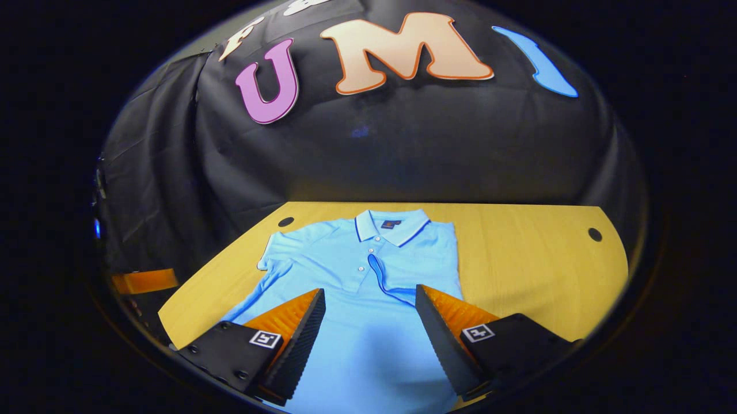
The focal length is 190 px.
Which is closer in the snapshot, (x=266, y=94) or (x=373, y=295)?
(x=373, y=295)

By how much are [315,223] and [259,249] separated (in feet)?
0.535

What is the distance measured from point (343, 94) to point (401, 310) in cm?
47.3

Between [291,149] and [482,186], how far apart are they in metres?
0.521

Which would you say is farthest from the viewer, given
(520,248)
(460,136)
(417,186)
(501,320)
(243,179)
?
(243,179)

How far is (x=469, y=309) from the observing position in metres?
0.091

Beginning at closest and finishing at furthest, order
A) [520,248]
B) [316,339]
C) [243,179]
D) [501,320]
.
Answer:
[501,320], [316,339], [520,248], [243,179]

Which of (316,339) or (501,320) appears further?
(316,339)

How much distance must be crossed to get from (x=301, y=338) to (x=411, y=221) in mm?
340

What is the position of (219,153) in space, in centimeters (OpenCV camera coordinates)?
(-64.0, -28.2, 55.7)

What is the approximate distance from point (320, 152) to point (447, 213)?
35.9cm

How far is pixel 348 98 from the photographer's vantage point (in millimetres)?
345

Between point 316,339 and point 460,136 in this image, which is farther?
point 460,136

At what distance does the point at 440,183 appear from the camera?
412 mm

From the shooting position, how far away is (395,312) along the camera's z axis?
0.658 ft

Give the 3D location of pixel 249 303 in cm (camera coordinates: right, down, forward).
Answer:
(-21.0, 18.2, 23.4)

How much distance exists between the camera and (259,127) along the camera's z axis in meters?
0.448

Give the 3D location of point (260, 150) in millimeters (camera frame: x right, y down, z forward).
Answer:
(-358, -227, 501)

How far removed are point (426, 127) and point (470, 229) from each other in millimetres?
255

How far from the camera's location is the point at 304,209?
0.545 meters

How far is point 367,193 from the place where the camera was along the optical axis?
1.628 ft

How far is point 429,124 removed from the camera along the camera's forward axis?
0.339 metres

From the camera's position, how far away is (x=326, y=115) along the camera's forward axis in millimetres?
385
